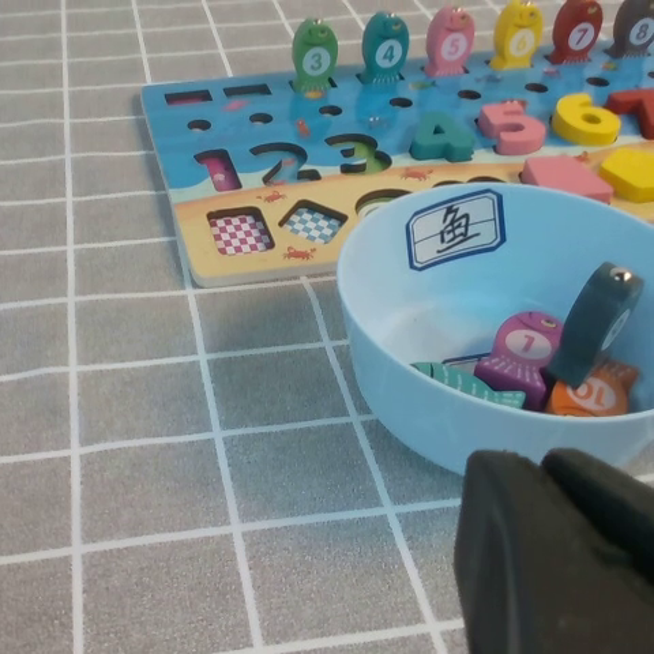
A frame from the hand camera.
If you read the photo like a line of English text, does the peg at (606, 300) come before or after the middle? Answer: after
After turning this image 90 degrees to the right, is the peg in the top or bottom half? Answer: bottom
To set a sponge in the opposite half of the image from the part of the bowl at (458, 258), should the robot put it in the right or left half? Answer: left
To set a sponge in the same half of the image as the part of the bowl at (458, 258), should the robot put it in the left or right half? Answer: right
